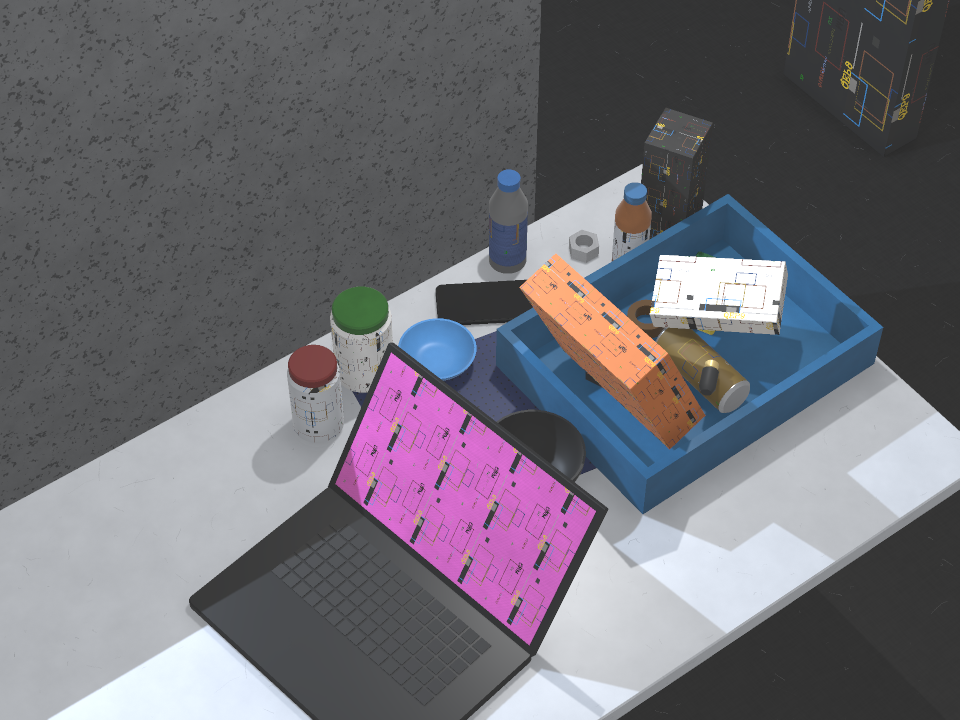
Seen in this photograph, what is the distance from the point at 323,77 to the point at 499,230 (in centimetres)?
34.8

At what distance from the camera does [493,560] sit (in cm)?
232.1

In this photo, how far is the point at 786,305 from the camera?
2.661 metres

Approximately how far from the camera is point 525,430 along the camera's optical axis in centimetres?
249.5

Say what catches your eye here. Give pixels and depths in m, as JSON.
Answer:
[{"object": "box", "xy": [675, 168], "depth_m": 2.604}]

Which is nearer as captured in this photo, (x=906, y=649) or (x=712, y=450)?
(x=712, y=450)

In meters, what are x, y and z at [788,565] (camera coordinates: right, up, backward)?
(0.377, -0.251, -2.401)

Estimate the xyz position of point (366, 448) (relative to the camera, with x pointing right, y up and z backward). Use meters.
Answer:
(-0.139, -0.109, -2.415)

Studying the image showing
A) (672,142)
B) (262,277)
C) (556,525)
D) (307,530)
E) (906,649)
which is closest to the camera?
(556,525)

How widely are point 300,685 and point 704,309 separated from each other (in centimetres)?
70.9

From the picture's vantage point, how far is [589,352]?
2369mm

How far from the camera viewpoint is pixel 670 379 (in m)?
2.364

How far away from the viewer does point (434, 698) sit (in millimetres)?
2271

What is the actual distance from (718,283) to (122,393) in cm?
94.0

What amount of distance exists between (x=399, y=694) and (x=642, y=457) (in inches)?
18.02

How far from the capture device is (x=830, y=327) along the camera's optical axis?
2620 mm

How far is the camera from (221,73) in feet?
8.596

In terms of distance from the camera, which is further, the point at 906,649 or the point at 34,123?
the point at 906,649
